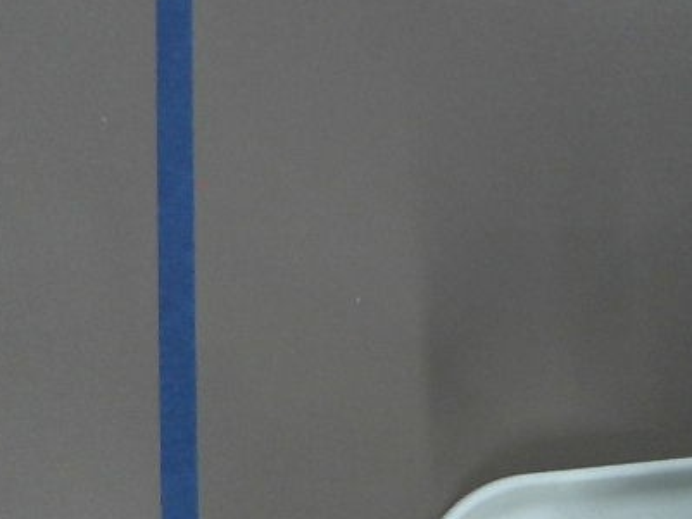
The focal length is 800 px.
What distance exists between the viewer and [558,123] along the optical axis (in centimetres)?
23.5

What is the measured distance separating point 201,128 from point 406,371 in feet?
0.295

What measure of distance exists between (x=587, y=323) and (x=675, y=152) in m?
0.058

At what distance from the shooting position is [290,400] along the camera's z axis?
0.225 metres

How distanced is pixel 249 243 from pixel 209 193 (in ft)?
0.059

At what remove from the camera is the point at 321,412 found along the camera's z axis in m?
0.225

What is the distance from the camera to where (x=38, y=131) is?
0.752ft

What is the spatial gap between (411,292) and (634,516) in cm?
9.1

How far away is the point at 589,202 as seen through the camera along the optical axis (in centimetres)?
23.3

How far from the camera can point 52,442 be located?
8.73 inches

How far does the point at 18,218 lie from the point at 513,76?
145 millimetres

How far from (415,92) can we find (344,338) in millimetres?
74

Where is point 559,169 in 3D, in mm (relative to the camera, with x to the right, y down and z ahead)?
(63, -26, 234)

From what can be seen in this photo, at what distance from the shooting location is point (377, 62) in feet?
0.770

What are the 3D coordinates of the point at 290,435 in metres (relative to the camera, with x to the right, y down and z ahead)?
(-0.015, 0.049, 0.224)

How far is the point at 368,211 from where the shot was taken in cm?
23.1

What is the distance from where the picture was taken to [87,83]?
9.09 inches

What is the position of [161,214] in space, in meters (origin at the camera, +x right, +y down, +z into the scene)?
(-0.051, -0.012, 0.228)
